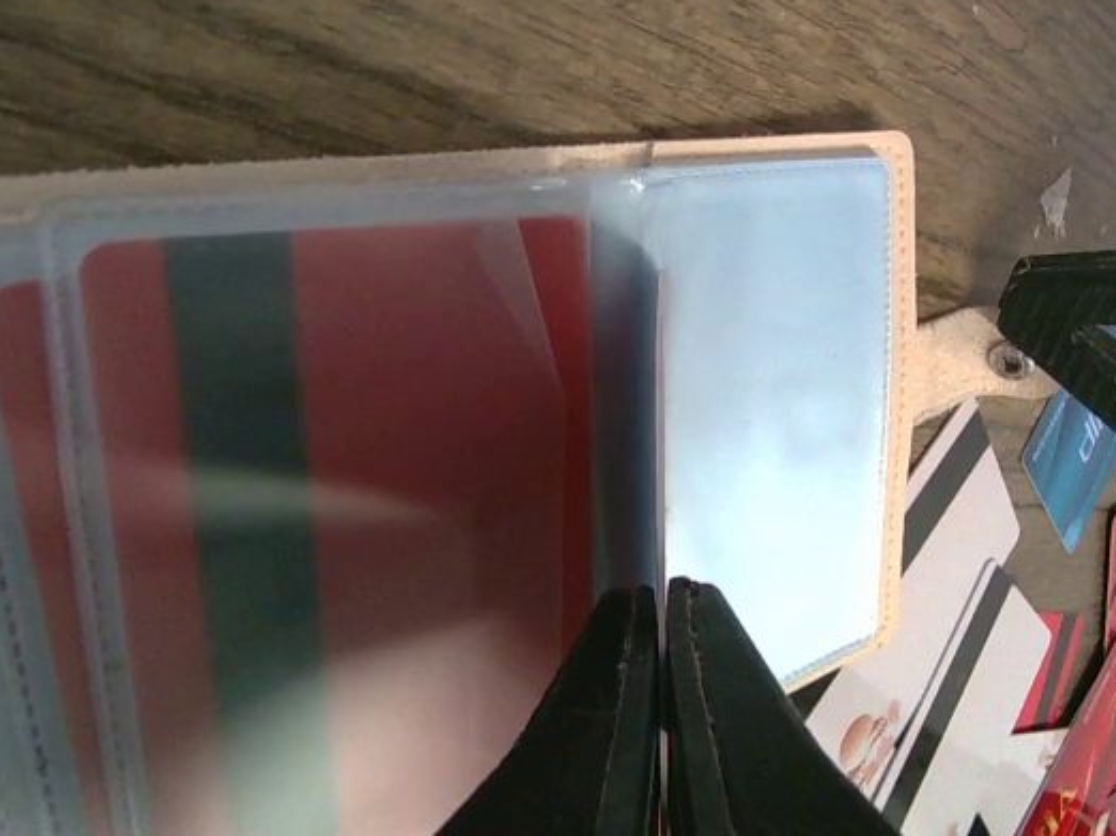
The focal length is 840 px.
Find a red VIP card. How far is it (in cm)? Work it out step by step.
Location: (1044, 706)
Endpoints: (1039, 728), (1064, 613)
Apparent span = √((1064 − 1039)² + (728 − 613)²) = 118 px
Real span ≈ 3.6 cm
Depth = focal length × real span / apparent span = 840 × 3.6 / 118 = 25.6 cm
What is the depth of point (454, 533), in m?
0.107
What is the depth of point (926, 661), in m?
0.199
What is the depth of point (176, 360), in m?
0.084
